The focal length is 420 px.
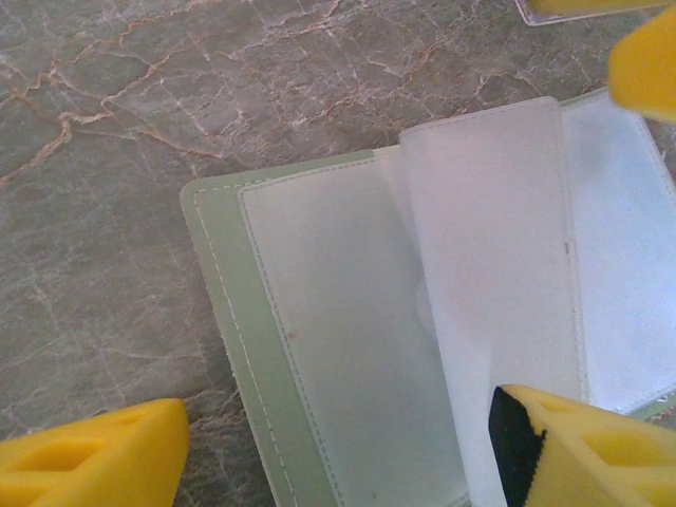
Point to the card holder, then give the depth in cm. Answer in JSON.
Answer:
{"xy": [317, 350], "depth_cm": 11.2}

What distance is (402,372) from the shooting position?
0.114m

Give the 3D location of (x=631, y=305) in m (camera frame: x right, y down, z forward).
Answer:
(0.096, 0.017, 0.133)

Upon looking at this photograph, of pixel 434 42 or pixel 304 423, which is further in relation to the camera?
pixel 434 42

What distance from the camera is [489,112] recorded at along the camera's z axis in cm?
14.3

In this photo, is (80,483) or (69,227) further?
(69,227)

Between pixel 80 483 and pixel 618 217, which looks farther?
pixel 618 217

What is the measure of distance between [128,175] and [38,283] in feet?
0.121

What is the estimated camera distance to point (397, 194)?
127 mm

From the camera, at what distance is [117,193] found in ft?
0.384

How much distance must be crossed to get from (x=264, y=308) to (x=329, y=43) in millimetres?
92

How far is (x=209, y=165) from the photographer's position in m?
0.124

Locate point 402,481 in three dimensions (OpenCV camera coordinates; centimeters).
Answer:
(1.9, 6.1, 11.1)

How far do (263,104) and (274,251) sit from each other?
1.94 inches

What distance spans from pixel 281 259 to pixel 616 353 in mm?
107

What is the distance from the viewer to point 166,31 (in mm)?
132

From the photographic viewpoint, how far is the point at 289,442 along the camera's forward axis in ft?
0.355

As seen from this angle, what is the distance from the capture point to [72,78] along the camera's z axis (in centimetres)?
12.3
